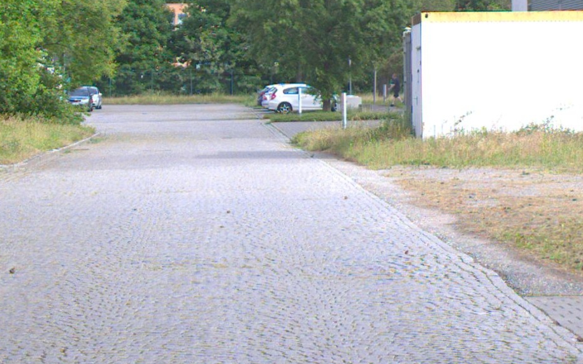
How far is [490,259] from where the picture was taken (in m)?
18.2

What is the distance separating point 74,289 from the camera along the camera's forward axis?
16165 millimetres

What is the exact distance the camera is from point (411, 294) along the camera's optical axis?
15.5 metres

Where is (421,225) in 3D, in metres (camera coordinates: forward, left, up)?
(23.16, -1.37, -0.46)

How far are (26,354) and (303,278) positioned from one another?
16.2 feet

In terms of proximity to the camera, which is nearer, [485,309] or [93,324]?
[93,324]

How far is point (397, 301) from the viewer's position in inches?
590

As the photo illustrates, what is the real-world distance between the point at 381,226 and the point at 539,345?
10.2m

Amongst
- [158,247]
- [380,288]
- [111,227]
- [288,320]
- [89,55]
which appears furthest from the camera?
[89,55]

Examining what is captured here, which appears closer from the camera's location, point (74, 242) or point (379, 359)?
point (379, 359)

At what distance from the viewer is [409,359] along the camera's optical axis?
1193cm

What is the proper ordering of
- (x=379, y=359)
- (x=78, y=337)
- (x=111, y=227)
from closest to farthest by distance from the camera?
(x=379, y=359) < (x=78, y=337) < (x=111, y=227)

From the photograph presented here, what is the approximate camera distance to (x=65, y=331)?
1335 cm

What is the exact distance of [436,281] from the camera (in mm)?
16428

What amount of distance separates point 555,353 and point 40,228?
11.7m

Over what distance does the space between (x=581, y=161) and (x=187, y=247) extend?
57.9ft

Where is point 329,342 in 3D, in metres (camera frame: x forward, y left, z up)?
(12.82, -0.22, -0.93)

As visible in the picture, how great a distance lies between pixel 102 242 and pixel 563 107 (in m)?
22.6

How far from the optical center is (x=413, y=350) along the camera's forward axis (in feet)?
40.8

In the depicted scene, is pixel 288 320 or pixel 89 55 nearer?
pixel 288 320

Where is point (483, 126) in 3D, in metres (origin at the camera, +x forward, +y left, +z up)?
(42.43, -3.73, 1.07)

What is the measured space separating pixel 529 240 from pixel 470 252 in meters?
1.60

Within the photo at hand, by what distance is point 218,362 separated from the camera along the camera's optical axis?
11.9m
